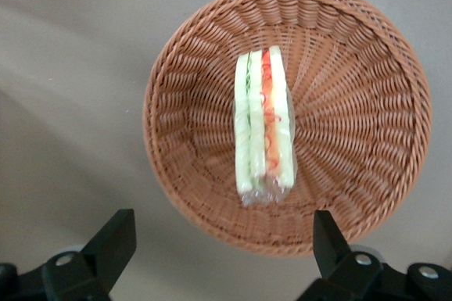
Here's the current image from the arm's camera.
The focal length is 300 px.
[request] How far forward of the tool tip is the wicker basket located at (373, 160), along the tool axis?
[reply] 17.9 centimetres
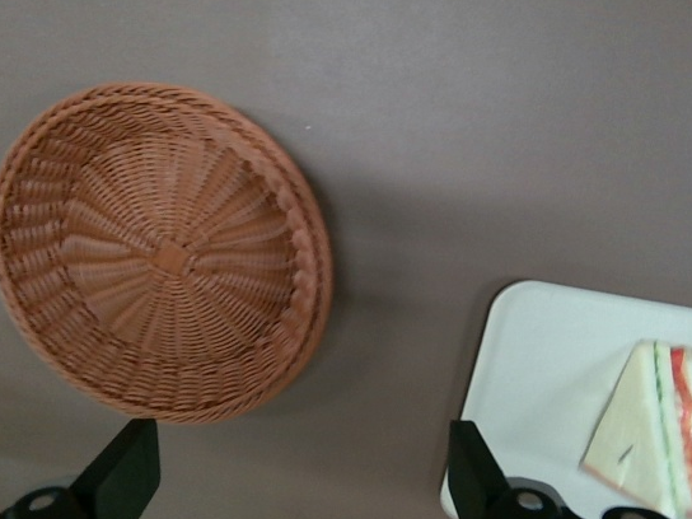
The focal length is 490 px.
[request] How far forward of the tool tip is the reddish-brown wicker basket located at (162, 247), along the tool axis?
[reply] 29.1 centimetres
